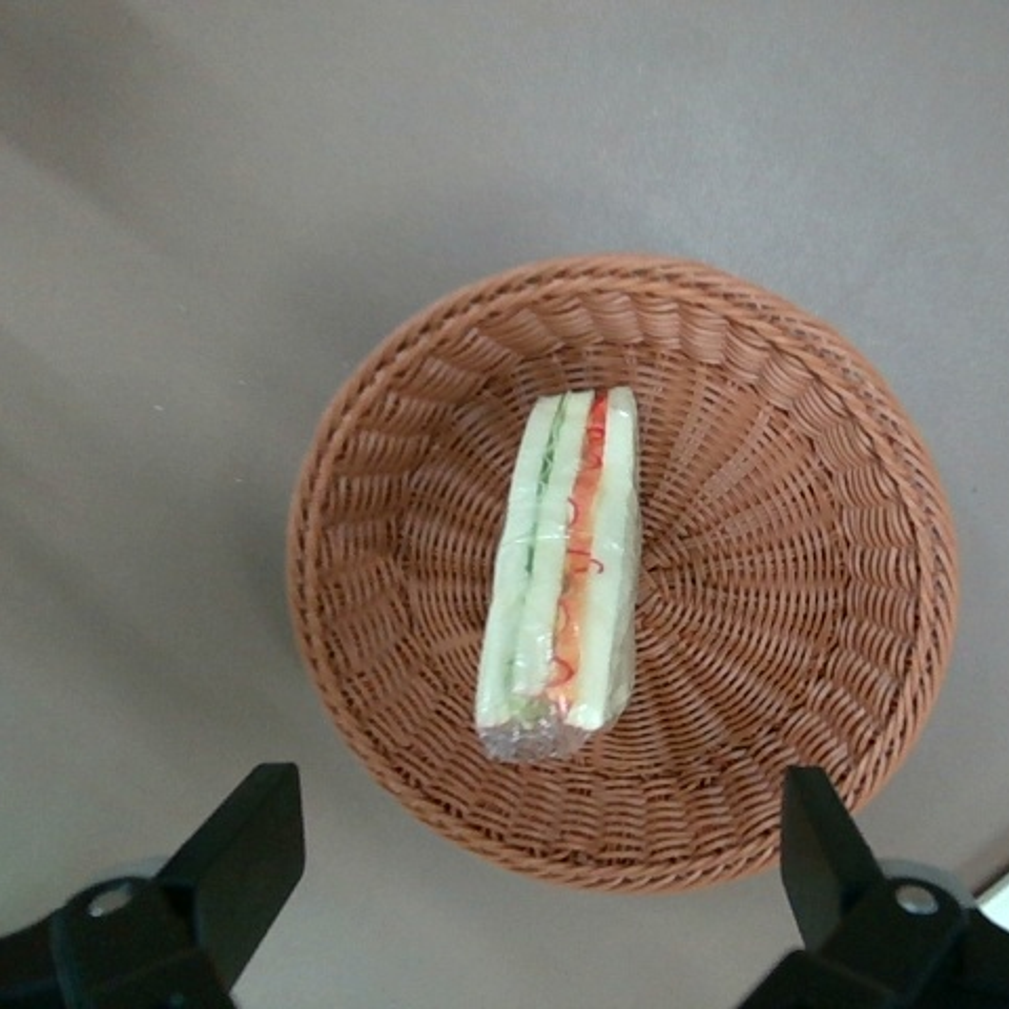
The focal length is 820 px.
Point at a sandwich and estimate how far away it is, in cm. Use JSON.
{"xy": [562, 570], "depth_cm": 31.0}
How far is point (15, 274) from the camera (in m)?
0.402
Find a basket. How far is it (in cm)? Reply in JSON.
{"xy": [812, 631], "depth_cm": 38.9}
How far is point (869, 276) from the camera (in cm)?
36.3
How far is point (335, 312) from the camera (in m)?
0.392
